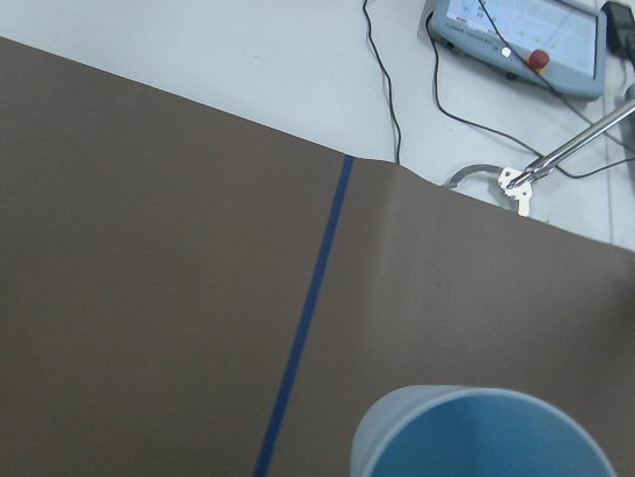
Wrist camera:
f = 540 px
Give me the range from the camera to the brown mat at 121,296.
The distance between the lens and the brown mat at 121,296 is 44.9 cm.

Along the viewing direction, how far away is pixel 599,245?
The range from the camera to pixel 599,245 is 59.8 cm.

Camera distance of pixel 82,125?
Looking through the camera, pixel 82,125 is about 51.3 cm away.

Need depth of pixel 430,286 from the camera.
Pixel 430,286 sits 52.6 cm from the camera.

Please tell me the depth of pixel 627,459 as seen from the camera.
The distance from the camera to pixel 627,459 is 49.6 cm.

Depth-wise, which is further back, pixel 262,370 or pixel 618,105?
Between pixel 262,370 and pixel 618,105, the greater distance from the camera belongs to pixel 618,105.

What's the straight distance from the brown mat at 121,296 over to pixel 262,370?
The real-world distance between the brown mat at 121,296 and pixel 262,370 is approximately 13.3 cm.

